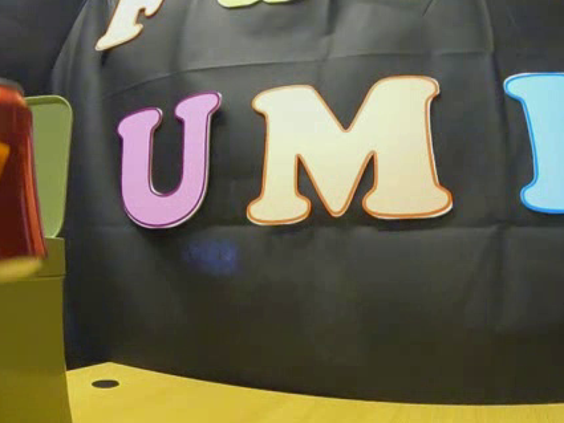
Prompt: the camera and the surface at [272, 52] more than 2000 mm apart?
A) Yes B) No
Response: B

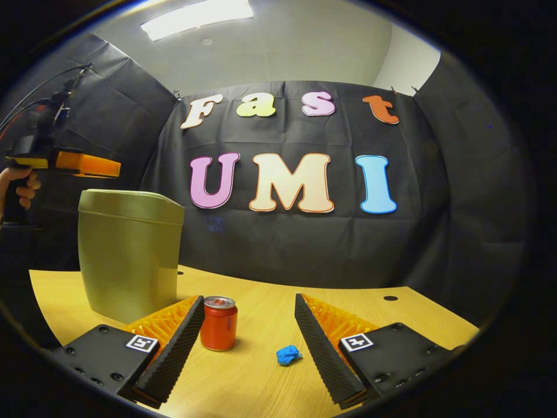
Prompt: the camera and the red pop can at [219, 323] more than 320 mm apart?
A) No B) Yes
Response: A

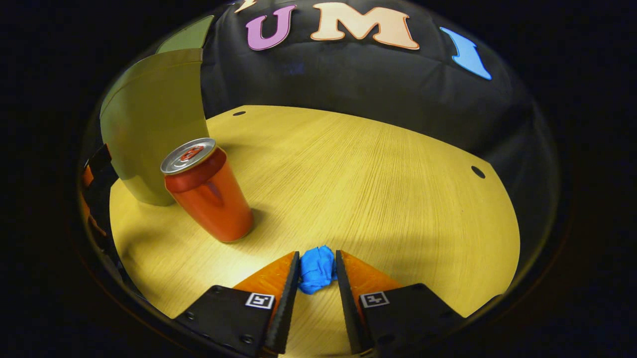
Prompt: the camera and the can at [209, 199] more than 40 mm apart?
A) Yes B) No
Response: A

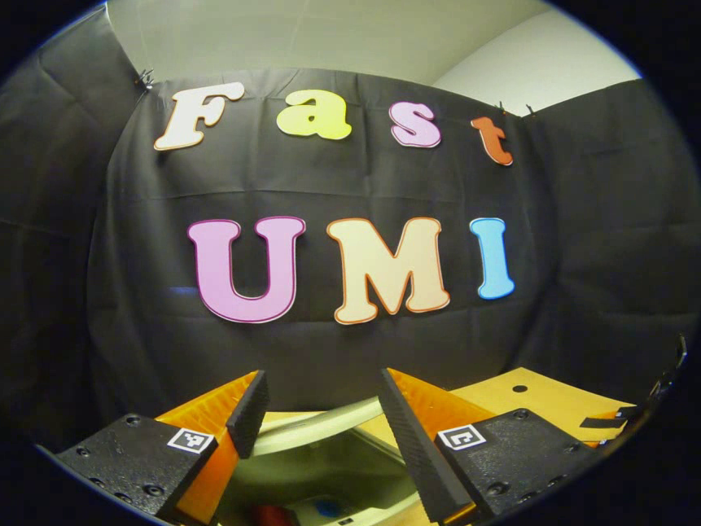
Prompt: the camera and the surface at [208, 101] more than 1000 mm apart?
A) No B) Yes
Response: A

